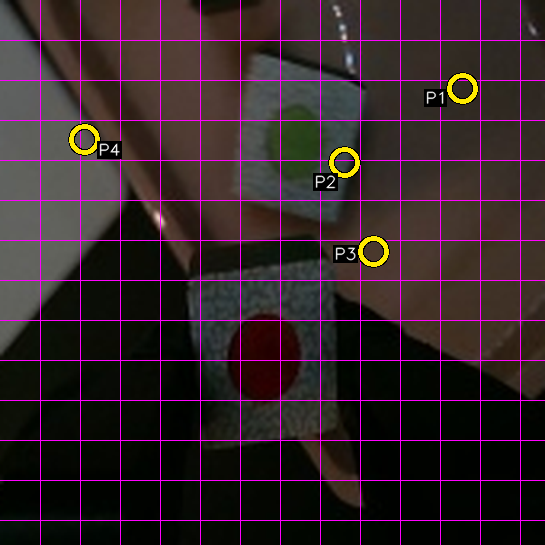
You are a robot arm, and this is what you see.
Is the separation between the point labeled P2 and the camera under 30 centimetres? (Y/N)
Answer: Y
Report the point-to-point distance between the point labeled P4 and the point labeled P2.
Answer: 9.8 centimetres
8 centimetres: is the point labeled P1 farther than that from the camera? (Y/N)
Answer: Y
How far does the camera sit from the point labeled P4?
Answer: 18.8 centimetres
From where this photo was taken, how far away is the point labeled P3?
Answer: 20.3 centimetres
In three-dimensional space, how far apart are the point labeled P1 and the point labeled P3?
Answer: 5.6 centimetres
